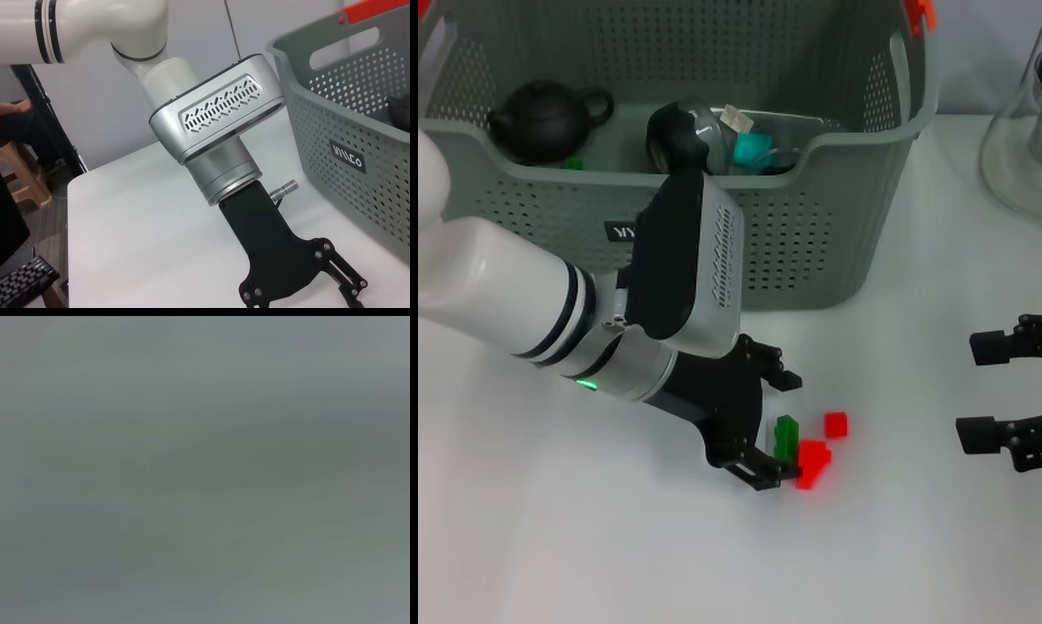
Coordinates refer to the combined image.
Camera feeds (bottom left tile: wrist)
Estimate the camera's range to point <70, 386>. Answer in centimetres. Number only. 33
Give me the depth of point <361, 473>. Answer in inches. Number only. 12
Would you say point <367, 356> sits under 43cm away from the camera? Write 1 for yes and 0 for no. 1
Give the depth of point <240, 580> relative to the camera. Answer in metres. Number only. 0.27
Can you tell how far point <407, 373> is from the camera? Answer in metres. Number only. 0.32
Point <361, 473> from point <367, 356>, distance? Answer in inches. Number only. 2
